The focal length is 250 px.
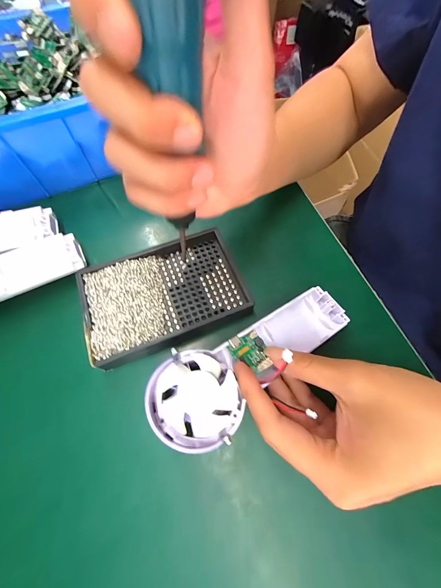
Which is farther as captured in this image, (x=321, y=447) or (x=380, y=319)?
(x=380, y=319)

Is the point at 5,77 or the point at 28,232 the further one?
the point at 5,77

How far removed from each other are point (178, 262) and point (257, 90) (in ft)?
0.484

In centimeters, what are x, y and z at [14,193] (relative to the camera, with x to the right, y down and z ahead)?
(-21.9, -10.7, 26.3)

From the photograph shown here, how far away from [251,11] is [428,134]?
174 millimetres

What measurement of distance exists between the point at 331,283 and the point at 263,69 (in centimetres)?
19.1

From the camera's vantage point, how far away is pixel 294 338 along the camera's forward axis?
0.212m

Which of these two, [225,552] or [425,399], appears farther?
[225,552]

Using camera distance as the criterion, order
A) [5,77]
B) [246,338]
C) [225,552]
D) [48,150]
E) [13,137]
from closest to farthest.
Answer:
1. [246,338]
2. [13,137]
3. [48,150]
4. [5,77]
5. [225,552]

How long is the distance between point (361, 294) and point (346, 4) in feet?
4.335

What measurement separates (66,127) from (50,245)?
0.111 m

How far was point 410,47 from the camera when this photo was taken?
0.659ft

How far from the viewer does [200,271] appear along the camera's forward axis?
0.235 m

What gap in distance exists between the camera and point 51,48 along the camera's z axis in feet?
0.932

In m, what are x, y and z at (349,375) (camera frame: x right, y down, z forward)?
(0.078, 0.049, 0.150)

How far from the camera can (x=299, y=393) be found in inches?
7.68

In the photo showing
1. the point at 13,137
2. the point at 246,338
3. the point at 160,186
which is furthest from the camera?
the point at 13,137

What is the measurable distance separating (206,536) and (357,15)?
5.204ft

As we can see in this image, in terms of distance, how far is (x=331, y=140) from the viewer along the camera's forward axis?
0.268 m

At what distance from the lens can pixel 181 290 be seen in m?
0.226

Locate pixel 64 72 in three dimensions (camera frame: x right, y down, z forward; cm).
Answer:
(-17.7, -25.2, 28.1)

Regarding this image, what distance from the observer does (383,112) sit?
0.281 m

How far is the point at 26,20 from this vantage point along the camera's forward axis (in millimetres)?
277
